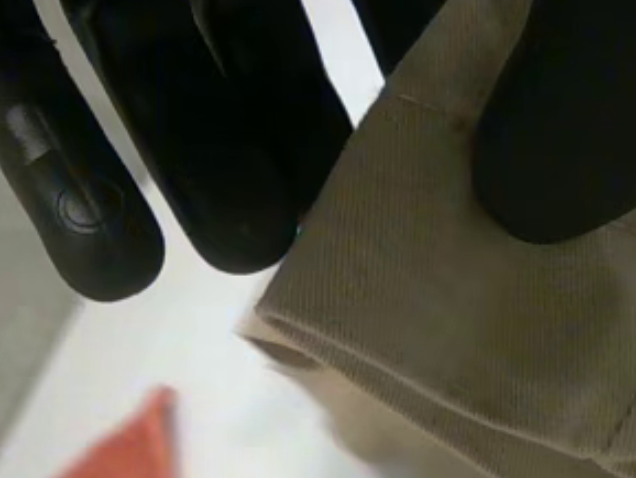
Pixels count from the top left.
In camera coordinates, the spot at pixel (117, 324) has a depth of 22.5 in.
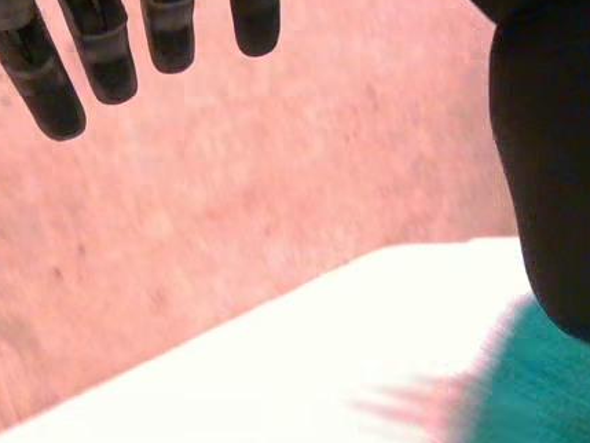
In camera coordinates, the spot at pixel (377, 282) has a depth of 30.0 in.
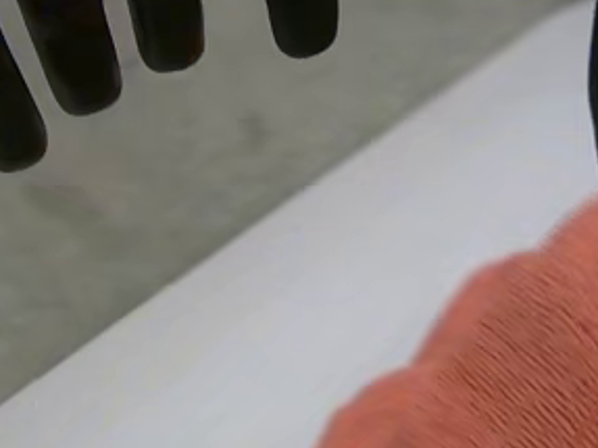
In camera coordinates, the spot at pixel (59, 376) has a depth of 23.3 in.
